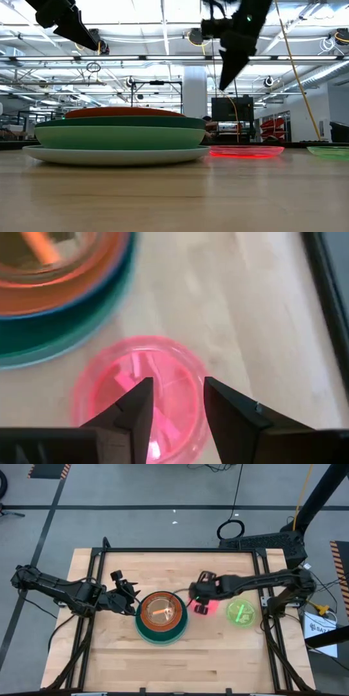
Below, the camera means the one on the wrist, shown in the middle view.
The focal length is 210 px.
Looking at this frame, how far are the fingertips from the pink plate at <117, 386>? Roughly 5.3 inches.
